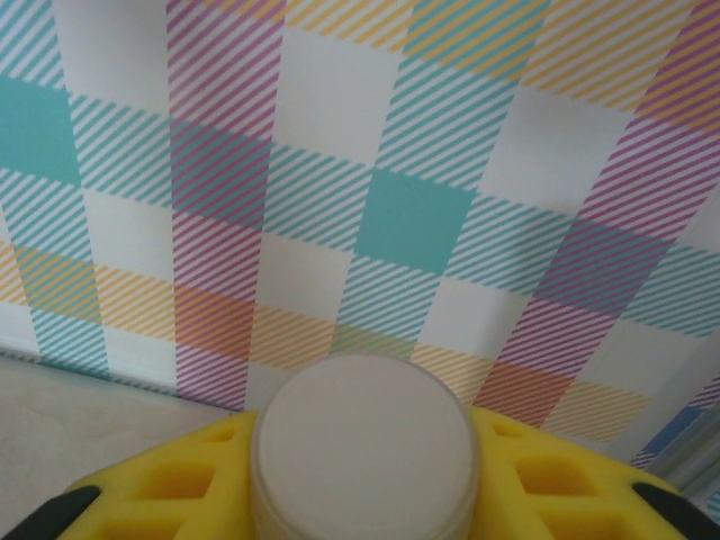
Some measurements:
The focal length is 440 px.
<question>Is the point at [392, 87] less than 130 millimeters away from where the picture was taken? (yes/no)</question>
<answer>No</answer>
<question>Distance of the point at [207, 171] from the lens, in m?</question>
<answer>0.386 meters</answer>
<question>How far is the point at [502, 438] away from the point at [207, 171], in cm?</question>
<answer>36.5 centimeters</answer>
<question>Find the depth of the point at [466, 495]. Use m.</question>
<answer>0.060 meters</answer>
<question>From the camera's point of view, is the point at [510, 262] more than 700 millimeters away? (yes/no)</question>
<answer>No</answer>
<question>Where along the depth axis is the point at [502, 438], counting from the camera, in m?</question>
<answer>0.077 meters</answer>
